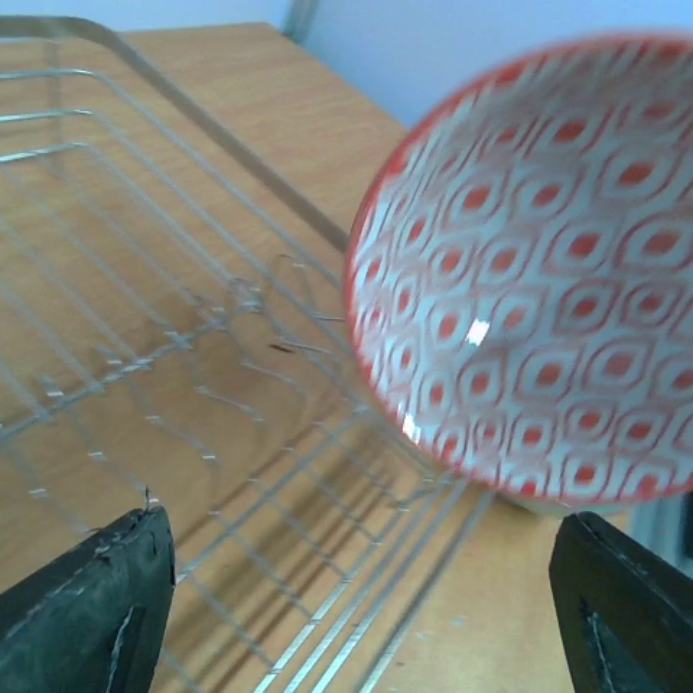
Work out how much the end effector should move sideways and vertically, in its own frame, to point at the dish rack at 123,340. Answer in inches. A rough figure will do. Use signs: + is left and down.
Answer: (6, 3)
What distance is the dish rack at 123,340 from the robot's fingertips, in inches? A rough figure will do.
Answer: 12
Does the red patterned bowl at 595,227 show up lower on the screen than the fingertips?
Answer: no
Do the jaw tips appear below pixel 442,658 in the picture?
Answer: no
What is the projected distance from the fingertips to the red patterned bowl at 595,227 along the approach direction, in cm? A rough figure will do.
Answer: 10
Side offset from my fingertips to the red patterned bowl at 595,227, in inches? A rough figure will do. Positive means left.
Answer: -3
